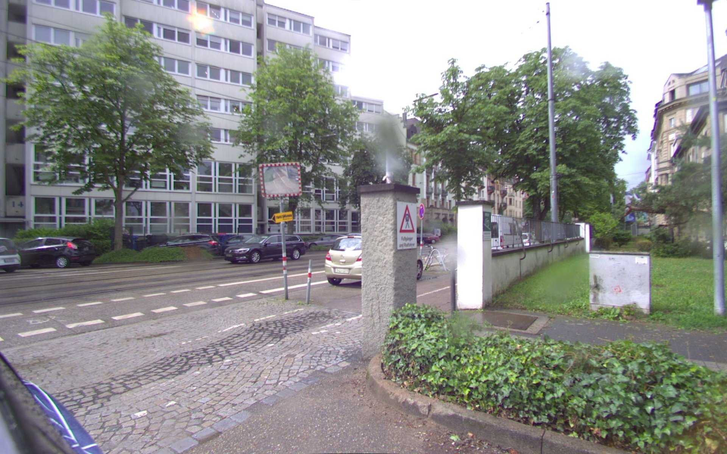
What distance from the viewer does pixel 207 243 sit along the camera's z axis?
75.8ft

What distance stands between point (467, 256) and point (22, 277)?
16493 millimetres

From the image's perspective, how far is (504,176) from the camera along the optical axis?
3741cm

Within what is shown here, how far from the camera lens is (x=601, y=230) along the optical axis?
2368 cm

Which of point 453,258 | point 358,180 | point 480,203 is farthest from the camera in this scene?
point 358,180

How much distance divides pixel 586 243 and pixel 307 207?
28.5 metres

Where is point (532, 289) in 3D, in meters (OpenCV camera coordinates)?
(3.75, 1.32, 8.11)

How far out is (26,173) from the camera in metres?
33.2

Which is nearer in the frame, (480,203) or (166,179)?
(480,203)

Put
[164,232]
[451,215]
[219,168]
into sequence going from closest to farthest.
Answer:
[164,232]
[219,168]
[451,215]

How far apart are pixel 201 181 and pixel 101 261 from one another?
19.0 metres

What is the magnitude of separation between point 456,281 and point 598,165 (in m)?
30.5

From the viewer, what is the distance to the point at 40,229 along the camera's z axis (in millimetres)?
25448

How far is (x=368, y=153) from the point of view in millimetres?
38236

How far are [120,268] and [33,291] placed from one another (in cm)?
804

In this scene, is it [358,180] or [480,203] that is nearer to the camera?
[480,203]

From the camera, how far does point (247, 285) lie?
11512mm

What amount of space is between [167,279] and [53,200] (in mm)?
26573

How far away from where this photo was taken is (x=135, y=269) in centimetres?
1680

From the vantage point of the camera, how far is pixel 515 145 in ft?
91.1

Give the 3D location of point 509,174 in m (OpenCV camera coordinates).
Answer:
(14.87, -4.93, 37.15)

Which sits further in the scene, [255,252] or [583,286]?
[255,252]

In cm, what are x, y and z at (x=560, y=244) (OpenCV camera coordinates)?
(743, 69, 1384)
